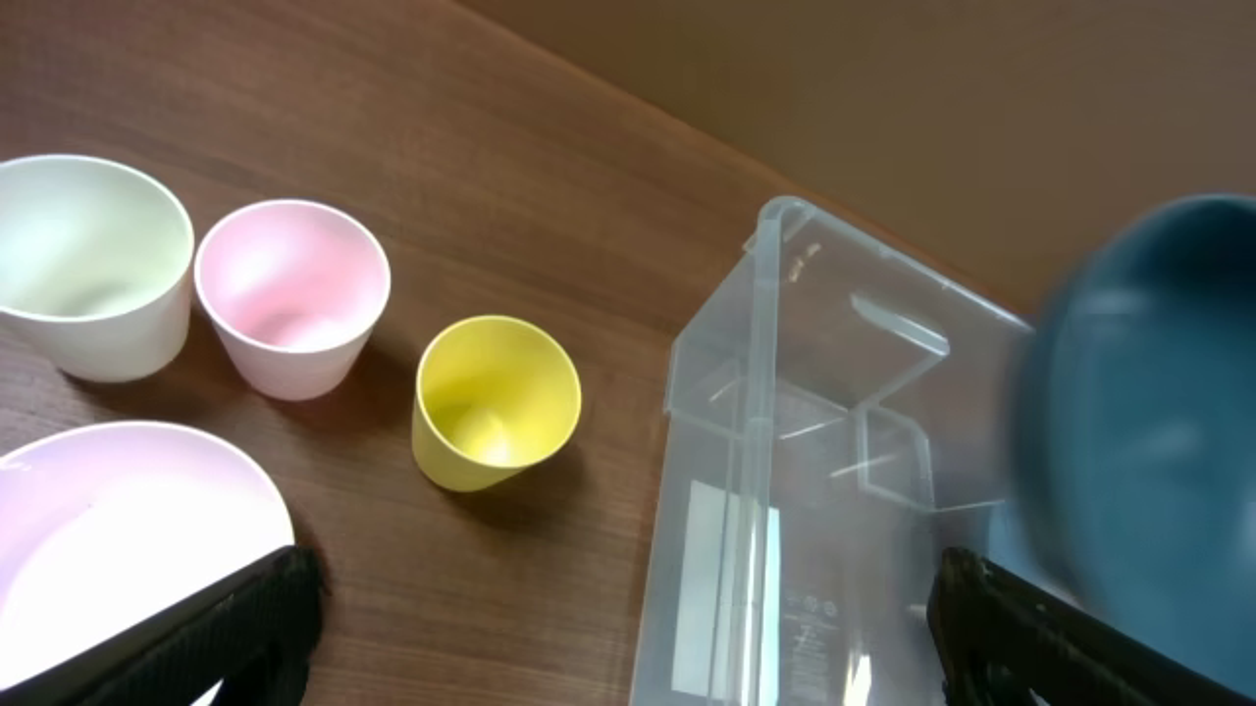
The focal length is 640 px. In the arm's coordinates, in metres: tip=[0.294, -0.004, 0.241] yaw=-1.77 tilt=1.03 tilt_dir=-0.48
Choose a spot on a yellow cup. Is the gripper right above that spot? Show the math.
Yellow cup: pixel (499, 381)
Spot straight below the gripper: (394, 667)
Offset right in the image ≈ 0.026 m
Offset up in the image ≈ 0.140 m
Image right, in the arm's axes = (cos(yaw), sin(yaw)) = (cos(-1.77), sin(-1.77)) = (-0.198, -0.980)
Image up, in the arm's axes = (-sin(yaw), cos(yaw)) = (0.980, -0.198)
Move = offset right × image right + offset up × image up = 0.026 × (-0.198, -0.980) + 0.140 × (0.980, -0.198) = (0.132, -0.053) m
New position = tip + move = (0.294, -0.004) + (0.132, -0.053) = (0.426, -0.057) m
Length of the move = √(0.132² + (-0.053)²) = 0.142 m
Lined up (within 0.02 m)? 0.142 ≥ 0.02, so no
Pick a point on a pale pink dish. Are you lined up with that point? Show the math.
Pale pink dish: pixel (142, 508)
Spot straight below the gripper: (394, 667)
Offset right in the image ≈ -0.118 m
Offset up in the image ≈ 0.058 m
Image right, in the arm's axes = (cos(yaw), sin(yaw)) = (cos(-1.77), sin(-1.77)) = (-0.198, -0.980)
Image up, in the arm's axes = (-sin(yaw), cos(yaw)) = (0.980, -0.198)
Move = offset right × image right + offset up × image up = -0.118 × (-0.198, -0.980) + 0.058 × (0.980, -0.198) = (0.080, 0.104) m
New position = tip + move = (0.294, -0.004) + (0.080, 0.104) = (0.374, 0.100) m
Length of the move = √(0.080² + 0.104²) = 0.131 m
Lined up (within 0.02 m)? 0.131 ≥ 0.02, so no
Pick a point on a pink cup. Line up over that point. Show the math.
Pink cup: pixel (295, 281)
Spot straight below the gripper: (394, 667)
Offset right in the image ≈ -0.085 m
Offset up in the image ≈ 0.175 m
Image right, in the arm's axes = (cos(yaw), sin(yaw)) = (cos(-1.77), sin(-1.77)) = (-0.198, -0.980)
Image up, in the arm's axes = (-sin(yaw), cos(yaw)) = (0.980, -0.198)
Move = offset right × image right + offset up × image up = -0.085 × (-0.198, -0.980) + 0.175 × (0.980, -0.198) = (0.188, 0.049) m
New position = tip + move = (0.294, -0.004) + (0.188, 0.049) = (0.482, 0.045) m
Length of the move = √(0.188² + 0.049²) = 0.194 m
Lined up before the move (within 0.02 m)? 0.194 ≥ 0.02, so no
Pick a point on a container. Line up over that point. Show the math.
Container: pixel (835, 473)
Spot straight below the gripper: (394, 667)
Offset right in the image ≈ 0.288 m
Offset up in the image ≈ 0.139 m
Image right, in the arm's axes = (cos(yaw), sin(yaw)) = (cos(-1.77), sin(-1.77)) = (-0.198, -0.980)
Image up, in the arm's axes = (-sin(yaw), cos(yaw)) = (0.980, -0.198)
Move = offset right × image right + offset up × image up = 0.288 × (-0.198, -0.980) + 0.139 × (0.980, -0.198) = (0.079, -0.310) m
New position = tip + move = (0.294, -0.004) + (0.079, -0.310) = (0.373, -0.314) m
Length of the move = √(0.079² + (-0.310)²) = 0.320 m
Lined up before the move (within 0.02 m)? 0.320 ≥ 0.02, so no
